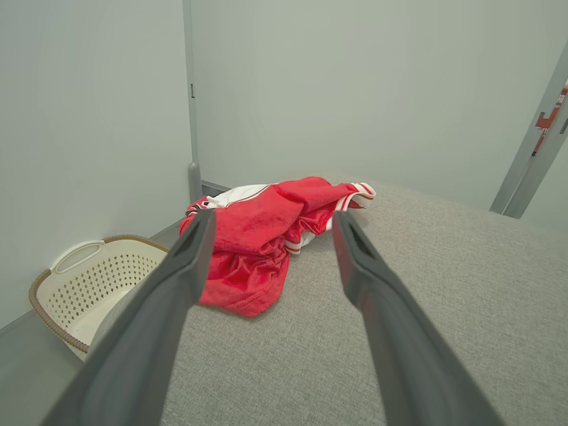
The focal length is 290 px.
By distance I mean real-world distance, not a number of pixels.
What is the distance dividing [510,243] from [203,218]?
45.2 cm

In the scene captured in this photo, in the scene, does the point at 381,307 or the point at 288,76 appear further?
the point at 288,76

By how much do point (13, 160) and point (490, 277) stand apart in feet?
2.302

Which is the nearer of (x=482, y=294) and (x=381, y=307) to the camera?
(x=381, y=307)

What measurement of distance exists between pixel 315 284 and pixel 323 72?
0.685m

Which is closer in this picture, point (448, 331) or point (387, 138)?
point (448, 331)

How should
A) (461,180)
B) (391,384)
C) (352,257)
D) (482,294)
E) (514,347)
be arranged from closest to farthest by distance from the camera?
(391,384)
(352,257)
(514,347)
(482,294)
(461,180)

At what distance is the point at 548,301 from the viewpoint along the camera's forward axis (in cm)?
30.9

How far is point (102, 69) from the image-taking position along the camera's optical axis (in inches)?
20.27

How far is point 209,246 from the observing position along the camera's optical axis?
3.59 inches

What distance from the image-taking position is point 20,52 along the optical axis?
0.394 meters

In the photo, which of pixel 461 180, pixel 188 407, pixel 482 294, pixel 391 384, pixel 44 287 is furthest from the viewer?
pixel 461 180

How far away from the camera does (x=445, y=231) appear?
16.05 inches

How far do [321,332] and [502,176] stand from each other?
28.95 inches

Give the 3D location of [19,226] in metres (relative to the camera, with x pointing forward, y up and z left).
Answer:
(0.471, -0.026, 0.471)

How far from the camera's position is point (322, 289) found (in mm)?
300

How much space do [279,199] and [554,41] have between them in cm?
73.0

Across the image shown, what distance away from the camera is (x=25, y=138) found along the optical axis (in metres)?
0.436

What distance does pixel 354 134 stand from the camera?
33.10 inches

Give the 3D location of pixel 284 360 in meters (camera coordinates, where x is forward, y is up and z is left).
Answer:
(0.241, -0.121, 0.000)

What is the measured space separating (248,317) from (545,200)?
0.829 metres

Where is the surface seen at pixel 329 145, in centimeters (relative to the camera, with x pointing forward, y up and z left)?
(88.1, 20.7, -13.8)

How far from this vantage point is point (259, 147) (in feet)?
3.201
